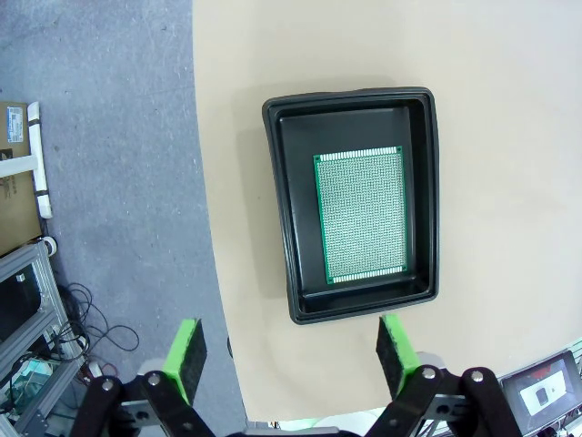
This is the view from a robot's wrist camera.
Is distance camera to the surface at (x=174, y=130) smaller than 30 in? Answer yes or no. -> No.
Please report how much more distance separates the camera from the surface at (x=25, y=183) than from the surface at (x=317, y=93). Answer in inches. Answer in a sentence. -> The camera's distance to the surface at (x=25, y=183) is greater than its distance to the surface at (x=317, y=93) by 31 in.
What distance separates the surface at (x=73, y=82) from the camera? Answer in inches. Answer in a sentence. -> The surface at (x=73, y=82) appears at a camera distance of 40 in.
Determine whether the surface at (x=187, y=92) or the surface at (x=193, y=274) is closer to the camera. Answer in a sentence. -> The nearer to the camera, of the surface at (x=187, y=92) and the surface at (x=193, y=274), is the surface at (x=187, y=92).
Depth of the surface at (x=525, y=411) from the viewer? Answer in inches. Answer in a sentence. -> Relative to the camera, the surface at (x=525, y=411) sits at a depth of 19 in.
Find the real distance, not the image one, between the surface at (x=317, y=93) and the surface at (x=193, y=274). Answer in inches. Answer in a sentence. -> The surface at (x=317, y=93) and the surface at (x=193, y=274) sit about 44 in from each other.
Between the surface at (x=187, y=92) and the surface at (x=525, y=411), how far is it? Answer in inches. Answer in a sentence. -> The direct distance between the surface at (x=525, y=411) and the surface at (x=187, y=92) works out to 53 in.
